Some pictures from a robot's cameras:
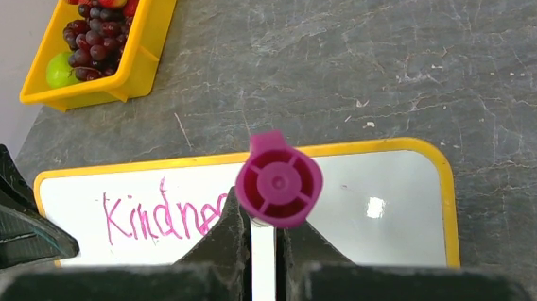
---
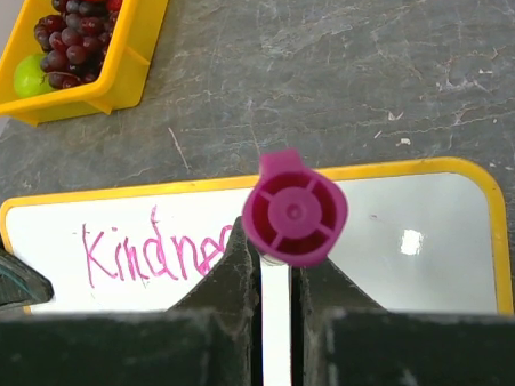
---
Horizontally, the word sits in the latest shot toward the left.
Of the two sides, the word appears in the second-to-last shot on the left.
